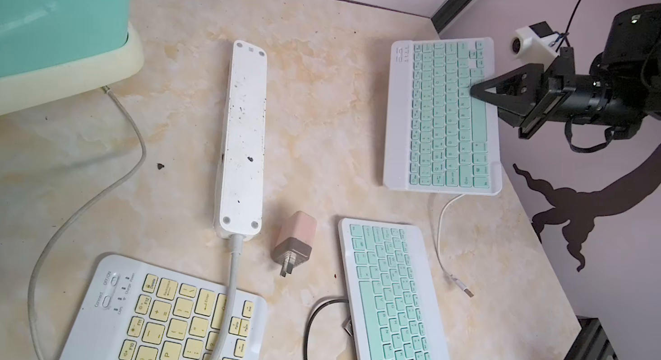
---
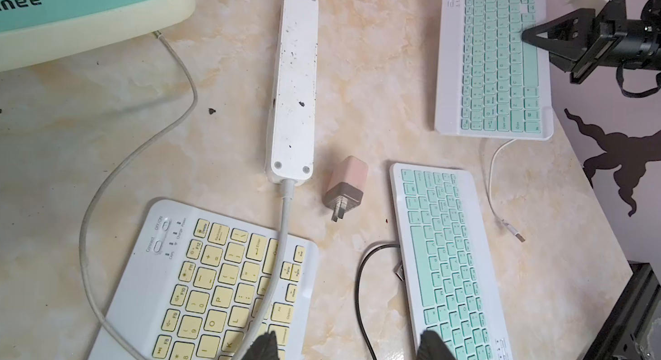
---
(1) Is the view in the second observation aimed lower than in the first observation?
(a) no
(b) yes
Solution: (b)
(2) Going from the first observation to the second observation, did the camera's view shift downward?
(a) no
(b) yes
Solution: (b)
